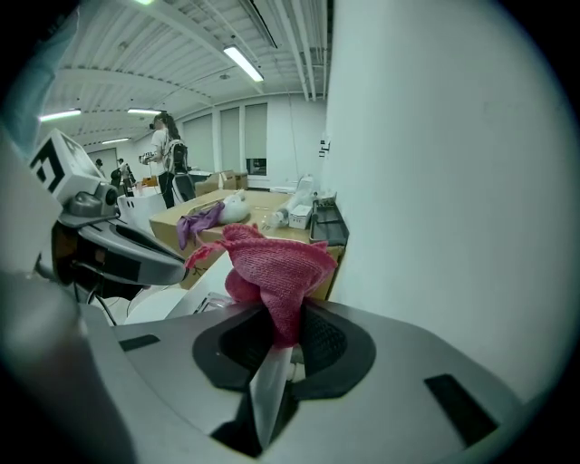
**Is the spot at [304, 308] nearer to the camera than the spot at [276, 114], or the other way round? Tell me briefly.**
Closer: the spot at [304, 308]

